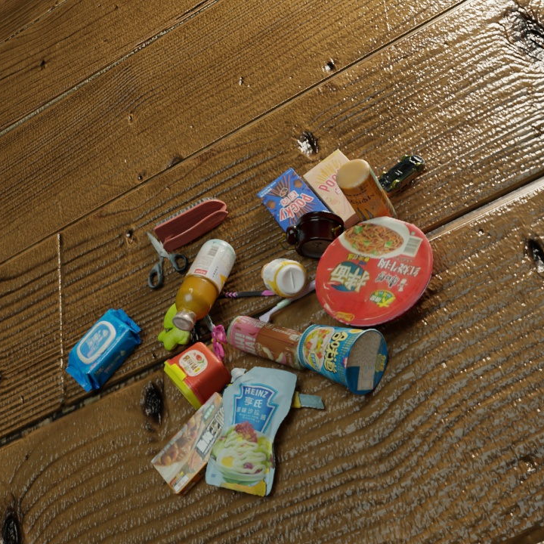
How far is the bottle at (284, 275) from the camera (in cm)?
117.2
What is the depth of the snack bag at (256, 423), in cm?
105.4
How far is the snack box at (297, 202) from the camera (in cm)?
128.1
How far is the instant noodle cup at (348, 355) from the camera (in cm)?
104.1
